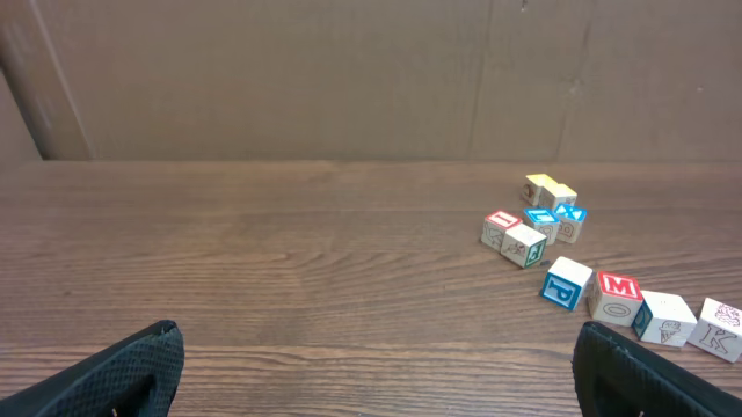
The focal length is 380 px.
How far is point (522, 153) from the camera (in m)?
0.617
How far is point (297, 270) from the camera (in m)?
0.376
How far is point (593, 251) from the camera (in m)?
0.402
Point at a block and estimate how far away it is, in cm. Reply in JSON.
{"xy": [568, 276], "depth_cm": 32.4}
